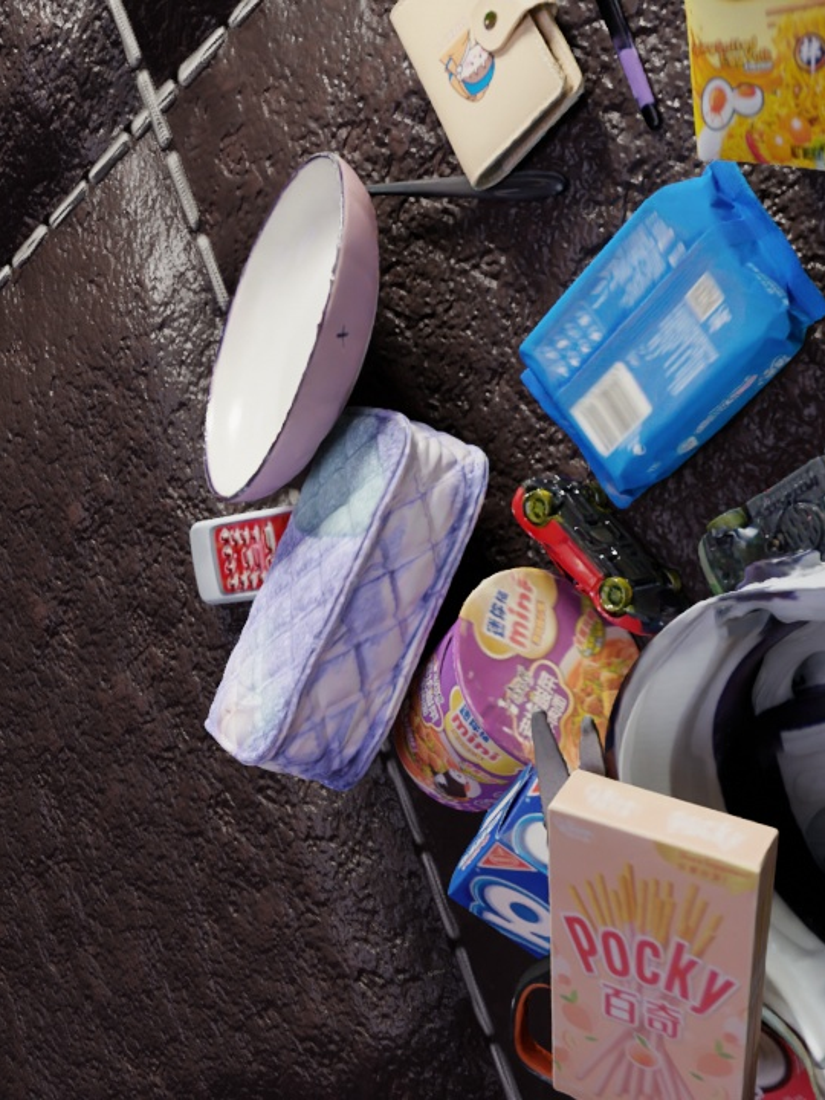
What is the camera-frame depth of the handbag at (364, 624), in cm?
72.8
